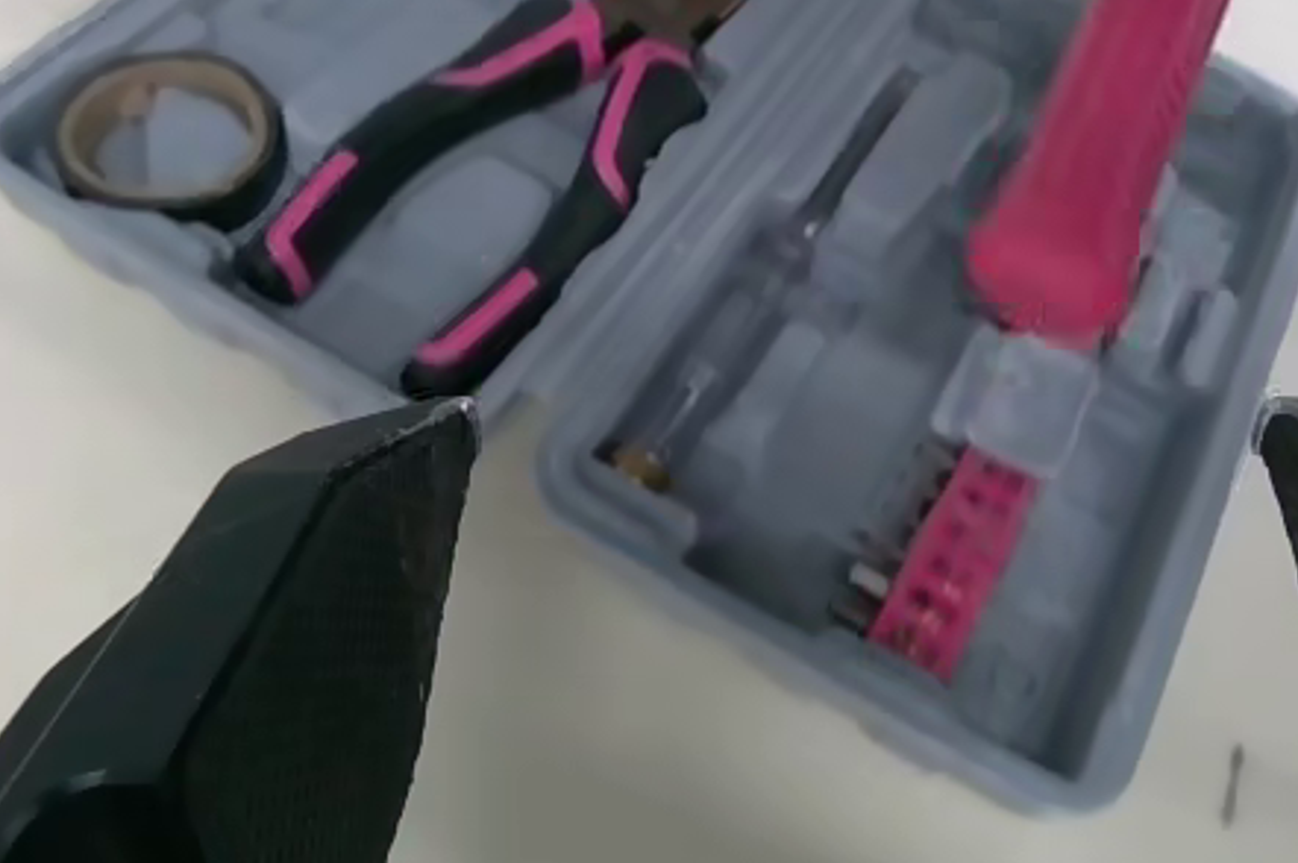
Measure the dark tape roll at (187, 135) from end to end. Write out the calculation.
Actual size ≈ 4.2 cm
Edge pixels: (67, 109), (282, 156)
Apparent size = √((282 - 67)² + (156 - 109)²) = 220 px
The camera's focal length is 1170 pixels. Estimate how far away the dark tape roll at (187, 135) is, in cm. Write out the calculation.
Depth = focal length · actual size / apparent size = 1170 · 4.2 / 220 = 22.3 cm
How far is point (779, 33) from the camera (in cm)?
26.9
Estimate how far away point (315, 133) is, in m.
0.234
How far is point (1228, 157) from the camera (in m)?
0.290
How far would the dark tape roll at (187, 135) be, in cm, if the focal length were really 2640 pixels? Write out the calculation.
Depth = focal length · actual size / apparent size = 2640 · 4.2 / 220 = 50.4 cm
